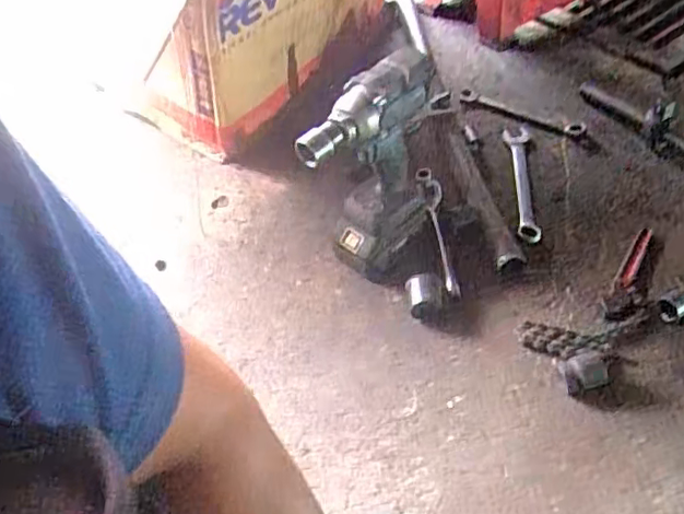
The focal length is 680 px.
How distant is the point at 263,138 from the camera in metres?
1.01

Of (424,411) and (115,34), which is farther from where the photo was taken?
(115,34)

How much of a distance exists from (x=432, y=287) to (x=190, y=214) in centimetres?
36.1

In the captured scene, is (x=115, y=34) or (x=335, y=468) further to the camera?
(x=115, y=34)

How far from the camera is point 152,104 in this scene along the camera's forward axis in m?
1.02

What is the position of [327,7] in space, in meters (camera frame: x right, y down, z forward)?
(-0.023, -0.397, 1.075)

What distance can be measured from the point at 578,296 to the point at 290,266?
1.205ft

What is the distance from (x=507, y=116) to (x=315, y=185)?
33.1 centimetres

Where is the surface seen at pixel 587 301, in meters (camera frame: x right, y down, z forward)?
(0.295, 0.053, 0.815)

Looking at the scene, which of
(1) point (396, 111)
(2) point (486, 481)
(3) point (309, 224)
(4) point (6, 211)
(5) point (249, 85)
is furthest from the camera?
(5) point (249, 85)

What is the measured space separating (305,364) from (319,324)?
0.209ft

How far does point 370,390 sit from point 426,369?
0.225 feet

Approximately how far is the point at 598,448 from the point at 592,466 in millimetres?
21

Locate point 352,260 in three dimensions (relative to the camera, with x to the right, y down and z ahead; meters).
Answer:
(0.013, 0.005, 0.880)

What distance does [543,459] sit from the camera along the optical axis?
689 millimetres

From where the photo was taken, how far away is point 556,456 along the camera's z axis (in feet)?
2.27

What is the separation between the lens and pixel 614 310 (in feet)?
2.63

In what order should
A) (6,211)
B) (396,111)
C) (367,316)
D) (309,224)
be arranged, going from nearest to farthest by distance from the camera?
(6,211), (396,111), (367,316), (309,224)

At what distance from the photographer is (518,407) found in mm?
735

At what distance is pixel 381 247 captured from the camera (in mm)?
860

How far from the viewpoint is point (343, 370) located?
2.552 ft

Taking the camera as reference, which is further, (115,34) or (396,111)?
(115,34)

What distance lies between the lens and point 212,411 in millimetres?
297
